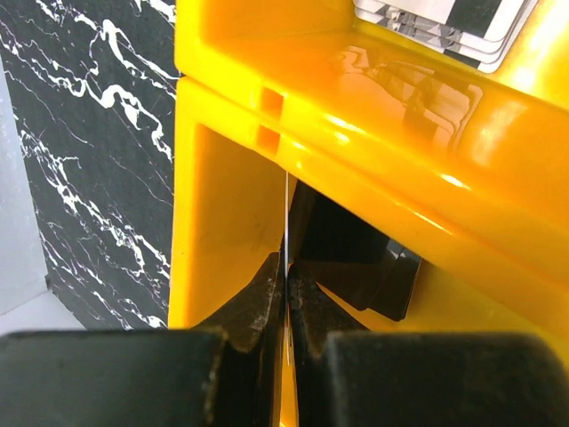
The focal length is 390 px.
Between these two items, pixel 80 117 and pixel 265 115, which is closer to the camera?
pixel 265 115

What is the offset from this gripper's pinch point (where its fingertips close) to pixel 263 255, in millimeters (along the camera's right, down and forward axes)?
(-10, 0, 27)

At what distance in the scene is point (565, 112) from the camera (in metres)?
0.115

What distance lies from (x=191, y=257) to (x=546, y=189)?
10.8 cm

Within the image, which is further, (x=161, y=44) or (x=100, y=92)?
(x=100, y=92)

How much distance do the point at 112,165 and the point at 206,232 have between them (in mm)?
215

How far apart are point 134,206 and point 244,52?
0.252 meters

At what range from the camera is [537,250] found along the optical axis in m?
0.066

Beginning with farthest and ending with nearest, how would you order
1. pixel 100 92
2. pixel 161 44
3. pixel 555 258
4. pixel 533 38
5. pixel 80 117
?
pixel 80 117 → pixel 100 92 → pixel 161 44 → pixel 533 38 → pixel 555 258

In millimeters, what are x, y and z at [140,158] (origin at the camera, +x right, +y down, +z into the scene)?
(-105, -40, 283)

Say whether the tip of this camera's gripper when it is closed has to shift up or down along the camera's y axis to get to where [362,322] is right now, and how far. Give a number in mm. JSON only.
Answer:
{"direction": "down", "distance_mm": 34}

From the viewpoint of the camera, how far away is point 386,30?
13.4 cm

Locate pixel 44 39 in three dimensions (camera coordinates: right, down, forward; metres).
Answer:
(-0.188, -0.136, 0.302)

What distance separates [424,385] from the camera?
0.100ft

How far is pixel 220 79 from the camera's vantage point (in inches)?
3.75

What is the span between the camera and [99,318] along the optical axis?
1.617 ft

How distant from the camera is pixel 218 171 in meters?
0.123

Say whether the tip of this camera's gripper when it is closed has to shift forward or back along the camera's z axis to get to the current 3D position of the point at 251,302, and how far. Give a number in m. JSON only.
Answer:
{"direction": "back", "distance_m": 0.053}

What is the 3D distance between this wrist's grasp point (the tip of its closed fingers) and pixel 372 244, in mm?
42

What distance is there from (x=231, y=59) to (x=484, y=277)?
2.88 inches

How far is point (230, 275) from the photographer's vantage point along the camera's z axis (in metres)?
0.163

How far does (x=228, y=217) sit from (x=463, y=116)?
0.275 ft

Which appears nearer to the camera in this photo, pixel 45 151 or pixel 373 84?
pixel 373 84

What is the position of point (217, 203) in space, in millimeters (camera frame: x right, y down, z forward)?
(-23, -3, 131)

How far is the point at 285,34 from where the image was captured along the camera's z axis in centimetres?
11.3

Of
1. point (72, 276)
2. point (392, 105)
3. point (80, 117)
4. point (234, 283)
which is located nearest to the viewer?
point (392, 105)

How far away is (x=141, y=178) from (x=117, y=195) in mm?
49
